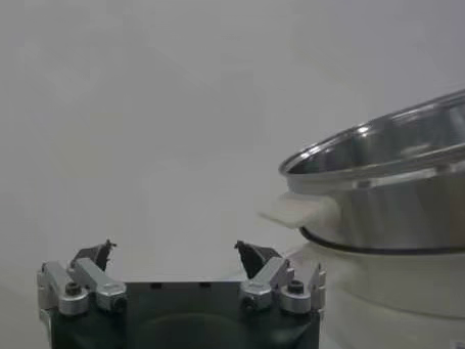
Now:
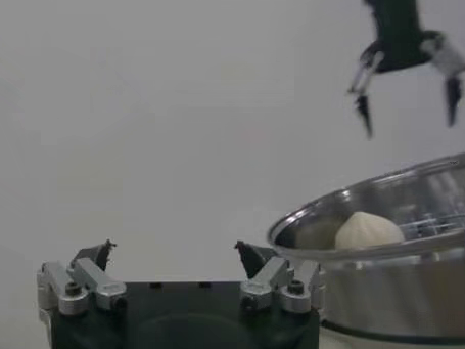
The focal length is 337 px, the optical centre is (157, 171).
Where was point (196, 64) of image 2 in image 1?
[205, 4]
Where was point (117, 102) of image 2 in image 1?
[122, 46]
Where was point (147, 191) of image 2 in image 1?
[155, 138]
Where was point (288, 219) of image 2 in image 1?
[302, 155]
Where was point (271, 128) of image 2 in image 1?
[283, 71]
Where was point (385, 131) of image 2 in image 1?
[404, 73]
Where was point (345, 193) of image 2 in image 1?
[361, 130]
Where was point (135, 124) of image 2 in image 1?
[141, 69]
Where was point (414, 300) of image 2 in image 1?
[428, 213]
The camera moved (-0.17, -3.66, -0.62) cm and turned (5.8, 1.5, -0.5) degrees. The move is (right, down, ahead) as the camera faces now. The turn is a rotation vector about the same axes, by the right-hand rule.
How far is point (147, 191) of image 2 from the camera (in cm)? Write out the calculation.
Match in image 1: (155, 138)
Lens distortion: small
Without the rotation = (155, 138) rotated by (-5.8, -1.5, 0.5) degrees = (146, 172)
Disparity in y = 172 - 191 = -19 px
Pixels from centre = 172 - 171 = 1 px
Depth = (focal length · move down - pixels from centre · move ahead) / disparity = (337 · (-3.66) - 1 · (-0.62)) / (-19) = (-1233.42 - (-0.62)) / (-19) = -1232.8 / (-19) = 64.9 cm
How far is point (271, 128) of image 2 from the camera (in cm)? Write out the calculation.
Match in image 1: (283, 71)
Lens distortion: small
Without the rotation = (283, 71) rotated by (-5.8, -1.5, 0.5) degrees = (271, 109)
Disparity in y = 109 - 128 = -19 px
Pixels from centre = 109 - 171 = -62 px
Depth = (focal length · move down - pixels from centre · move ahead) / disparity = (337 · (-3.66) - (-62) · (-0.62)) / (-19) = (-1233.42 - 38.44) / (-19) = -1271.86 / (-19) = 66.9 cm
